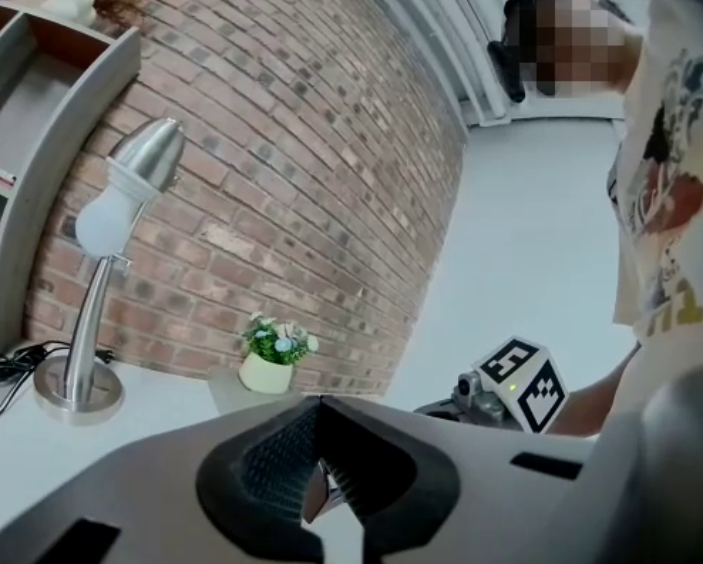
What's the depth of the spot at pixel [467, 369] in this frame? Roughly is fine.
Roughly 0.94 meters.
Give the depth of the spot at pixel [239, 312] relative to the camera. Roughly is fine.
Close to 0.48 meters.
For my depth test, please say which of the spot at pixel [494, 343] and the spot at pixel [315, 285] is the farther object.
Probably the spot at pixel [494, 343].
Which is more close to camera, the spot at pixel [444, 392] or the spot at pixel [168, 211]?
Should be the spot at pixel [168, 211].
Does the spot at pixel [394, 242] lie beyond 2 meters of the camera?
No
